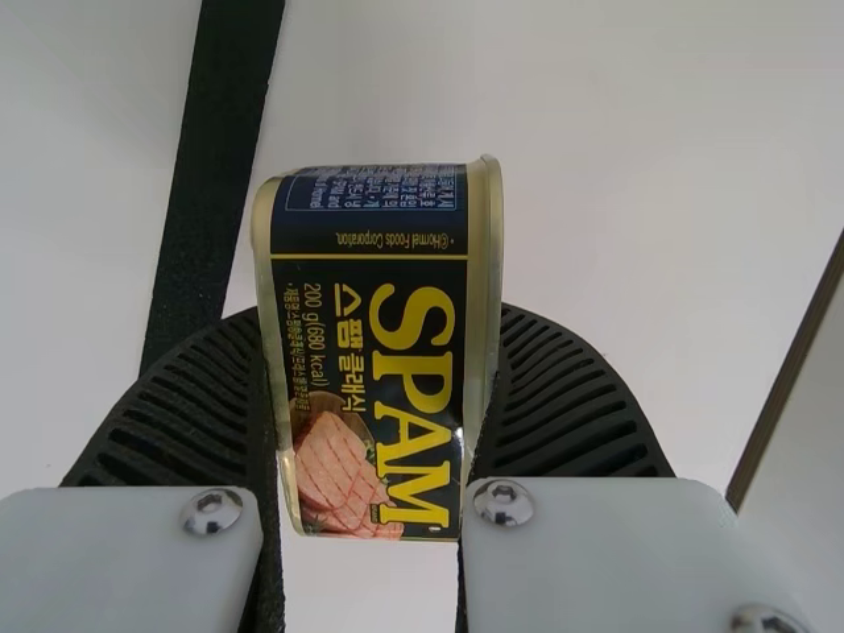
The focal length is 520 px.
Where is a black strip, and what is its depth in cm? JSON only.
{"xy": [218, 173], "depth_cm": 17.9}
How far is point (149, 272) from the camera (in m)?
0.184
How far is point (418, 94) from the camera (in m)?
0.190
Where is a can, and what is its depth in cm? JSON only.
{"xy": [376, 343], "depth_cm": 9.7}
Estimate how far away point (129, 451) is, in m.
0.077
